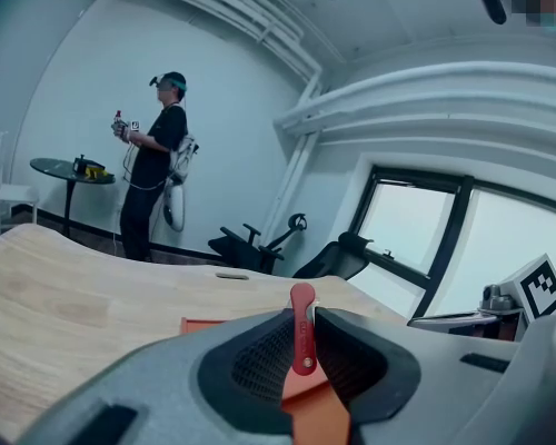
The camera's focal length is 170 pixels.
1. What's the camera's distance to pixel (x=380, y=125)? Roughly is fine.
122cm.
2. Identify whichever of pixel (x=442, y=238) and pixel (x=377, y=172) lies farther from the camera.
Pixel (x=377, y=172).
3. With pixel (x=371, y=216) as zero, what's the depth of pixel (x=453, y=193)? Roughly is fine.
-62cm.
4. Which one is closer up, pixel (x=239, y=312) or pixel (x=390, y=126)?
Pixel (x=239, y=312).
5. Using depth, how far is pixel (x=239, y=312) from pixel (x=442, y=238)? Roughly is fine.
140cm.
